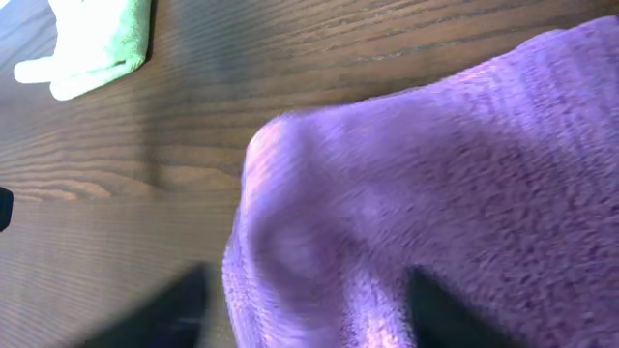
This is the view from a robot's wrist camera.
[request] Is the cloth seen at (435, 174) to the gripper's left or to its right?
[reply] right
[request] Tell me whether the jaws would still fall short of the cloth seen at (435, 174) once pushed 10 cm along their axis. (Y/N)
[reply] N
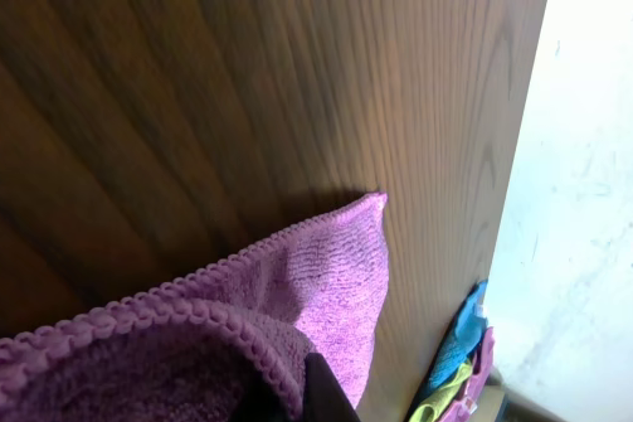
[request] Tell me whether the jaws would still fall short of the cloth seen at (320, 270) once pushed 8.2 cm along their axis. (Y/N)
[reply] N
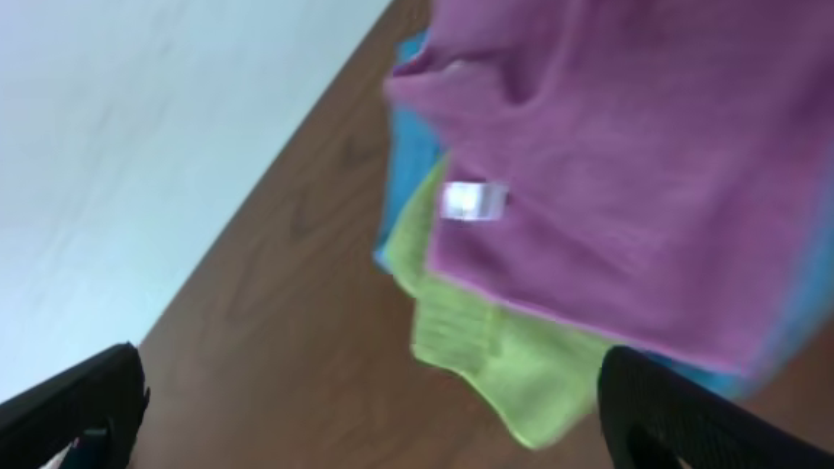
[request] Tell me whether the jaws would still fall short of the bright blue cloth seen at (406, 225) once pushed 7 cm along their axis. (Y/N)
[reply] Y
